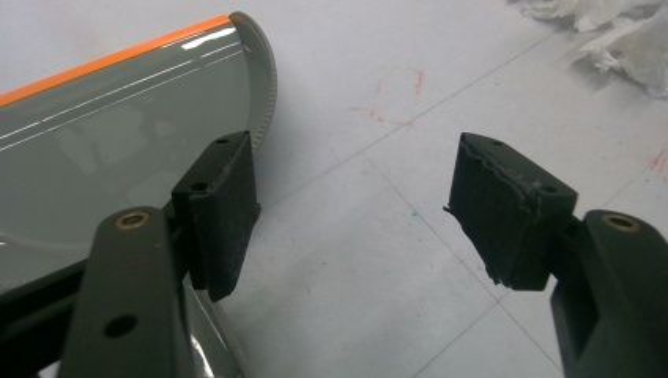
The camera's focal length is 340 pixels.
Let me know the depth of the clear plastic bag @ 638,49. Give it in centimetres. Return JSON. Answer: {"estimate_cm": 19.7}
